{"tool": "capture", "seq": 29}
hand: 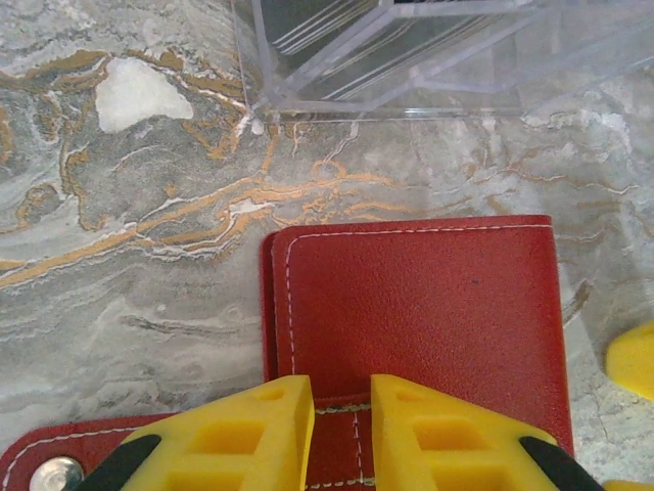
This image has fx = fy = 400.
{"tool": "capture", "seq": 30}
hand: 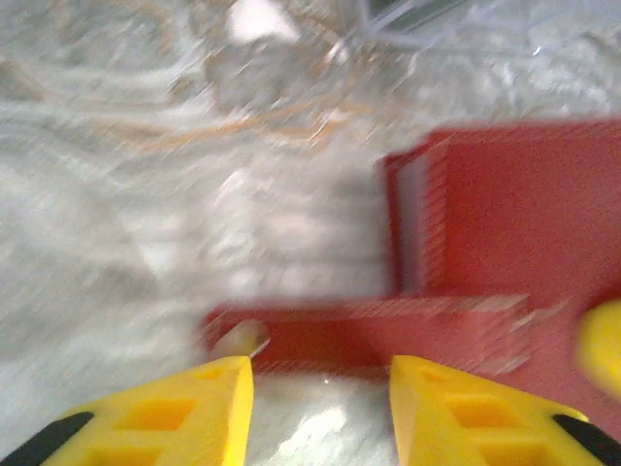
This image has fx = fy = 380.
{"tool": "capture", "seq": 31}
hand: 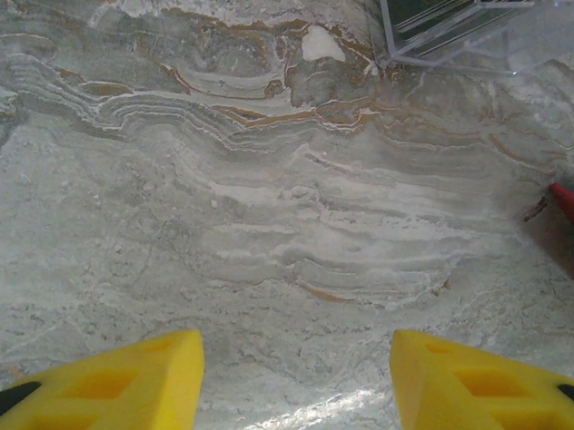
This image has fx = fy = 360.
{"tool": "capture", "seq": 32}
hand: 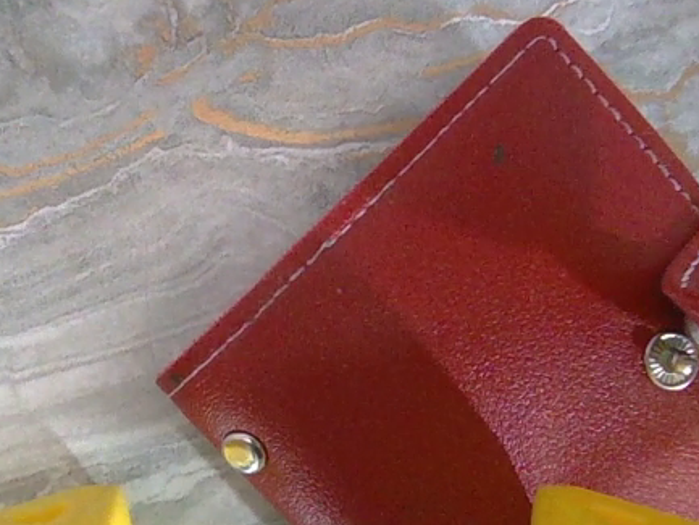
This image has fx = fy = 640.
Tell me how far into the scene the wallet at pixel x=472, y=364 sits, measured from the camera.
9.3 cm
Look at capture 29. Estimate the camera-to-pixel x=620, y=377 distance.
14.0 cm
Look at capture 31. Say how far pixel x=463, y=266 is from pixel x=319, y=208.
8.2 cm
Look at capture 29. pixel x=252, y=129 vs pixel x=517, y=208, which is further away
pixel x=517, y=208
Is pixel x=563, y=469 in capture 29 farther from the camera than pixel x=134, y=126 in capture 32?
no
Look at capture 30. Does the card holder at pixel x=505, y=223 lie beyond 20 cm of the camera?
no
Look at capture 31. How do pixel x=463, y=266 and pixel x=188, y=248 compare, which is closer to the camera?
pixel x=188, y=248
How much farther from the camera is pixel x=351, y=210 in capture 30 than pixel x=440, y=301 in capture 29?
2.6 cm
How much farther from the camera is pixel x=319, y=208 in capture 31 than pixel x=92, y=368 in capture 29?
6.3 cm
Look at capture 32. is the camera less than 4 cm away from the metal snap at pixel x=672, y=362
no
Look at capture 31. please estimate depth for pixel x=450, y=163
18.0 cm
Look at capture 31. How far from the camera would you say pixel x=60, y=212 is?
12.1 cm
